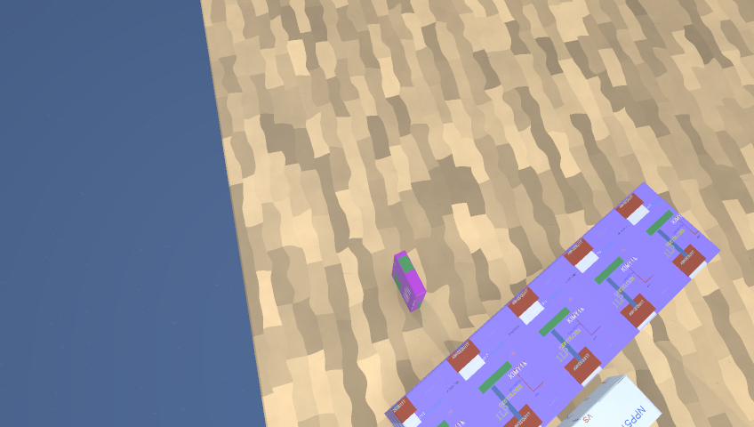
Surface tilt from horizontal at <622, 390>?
roughly 0 degrees
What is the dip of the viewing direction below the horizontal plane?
roughly 68 degrees
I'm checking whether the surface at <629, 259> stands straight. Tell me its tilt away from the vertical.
roughly 90 degrees
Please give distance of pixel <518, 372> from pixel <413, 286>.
roughly 15.6 cm
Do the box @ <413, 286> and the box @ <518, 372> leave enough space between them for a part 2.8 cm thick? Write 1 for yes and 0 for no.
1
